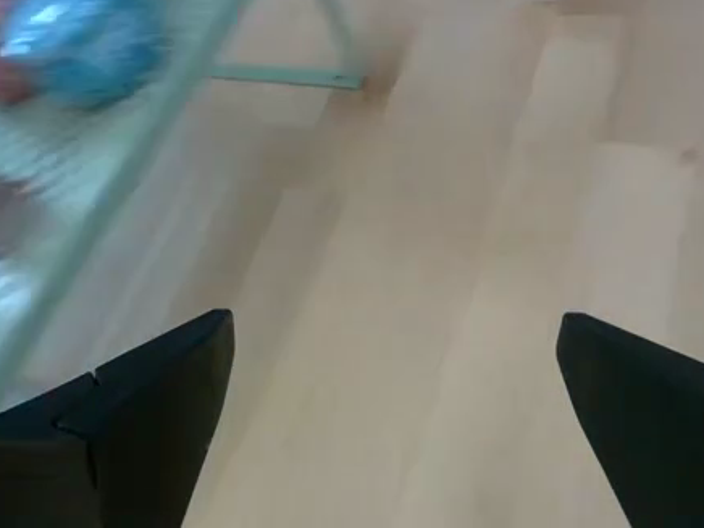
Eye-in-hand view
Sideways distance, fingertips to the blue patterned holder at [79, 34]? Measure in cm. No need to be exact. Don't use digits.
left: twelve centimetres
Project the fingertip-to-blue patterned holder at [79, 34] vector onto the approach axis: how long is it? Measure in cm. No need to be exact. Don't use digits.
thirteen centimetres
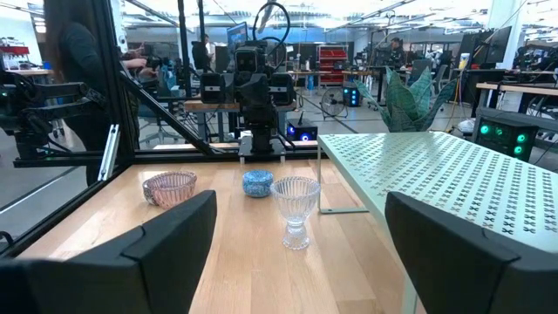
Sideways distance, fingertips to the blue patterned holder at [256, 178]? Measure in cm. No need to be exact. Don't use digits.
left: five centimetres
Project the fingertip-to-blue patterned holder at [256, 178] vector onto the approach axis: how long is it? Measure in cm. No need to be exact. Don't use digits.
forty centimetres
